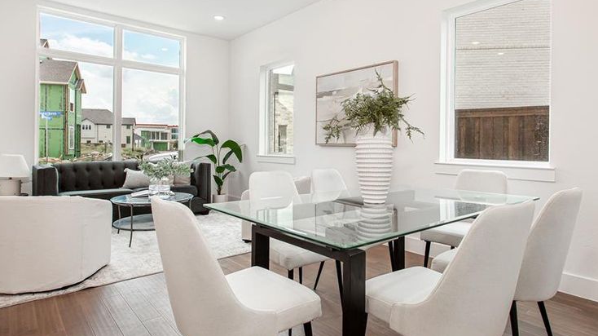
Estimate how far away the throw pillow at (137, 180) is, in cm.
502.9
